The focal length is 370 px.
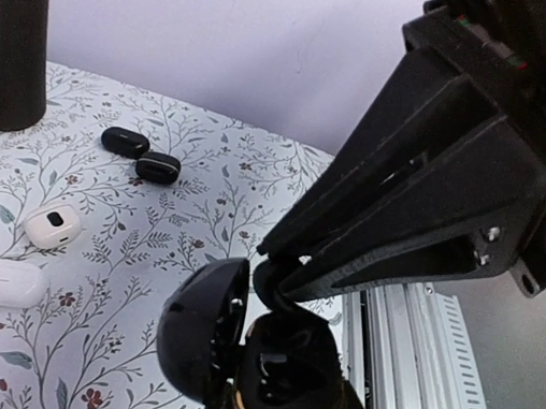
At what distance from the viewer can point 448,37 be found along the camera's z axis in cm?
9.2

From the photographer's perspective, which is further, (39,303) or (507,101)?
(39,303)

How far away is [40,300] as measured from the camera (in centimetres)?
24.0

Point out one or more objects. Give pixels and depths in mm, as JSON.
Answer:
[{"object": "charging case", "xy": [263, 361], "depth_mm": 79}]

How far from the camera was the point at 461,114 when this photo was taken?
8.6cm

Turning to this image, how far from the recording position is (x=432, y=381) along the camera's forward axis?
0.31m

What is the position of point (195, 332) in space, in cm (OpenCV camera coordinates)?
(-1.7, 2.8, 7.7)

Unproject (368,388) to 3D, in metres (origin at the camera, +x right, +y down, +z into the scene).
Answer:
(0.083, 0.162, 0.288)

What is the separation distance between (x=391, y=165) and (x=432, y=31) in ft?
0.15

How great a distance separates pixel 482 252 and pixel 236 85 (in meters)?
0.60

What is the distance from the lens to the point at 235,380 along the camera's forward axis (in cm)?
7.3

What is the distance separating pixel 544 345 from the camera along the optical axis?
0.40 m

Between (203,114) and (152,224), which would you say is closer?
(152,224)

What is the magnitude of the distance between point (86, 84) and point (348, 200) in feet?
2.00

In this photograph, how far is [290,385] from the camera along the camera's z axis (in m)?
0.07

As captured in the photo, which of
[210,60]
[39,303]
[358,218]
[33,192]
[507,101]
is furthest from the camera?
[210,60]

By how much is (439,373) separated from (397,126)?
1.064ft

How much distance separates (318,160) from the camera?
60.4 cm
